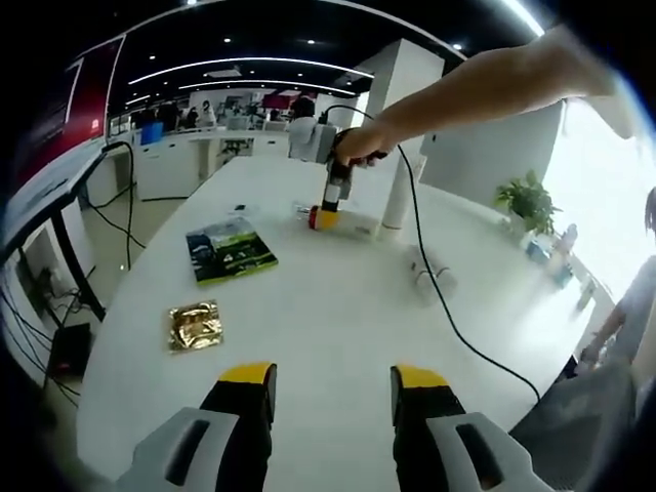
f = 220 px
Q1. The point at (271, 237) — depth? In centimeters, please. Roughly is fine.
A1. 36 cm.

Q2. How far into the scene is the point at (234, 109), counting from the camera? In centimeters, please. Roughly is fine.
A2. Its depth is about 374 cm.

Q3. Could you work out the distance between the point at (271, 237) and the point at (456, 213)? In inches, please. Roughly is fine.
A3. I'd say 31 in.

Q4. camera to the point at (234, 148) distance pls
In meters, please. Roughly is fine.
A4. 3.77 m from the camera.

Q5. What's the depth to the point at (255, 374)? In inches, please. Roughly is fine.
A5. About 3 in.

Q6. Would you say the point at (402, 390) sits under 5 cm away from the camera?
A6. No.

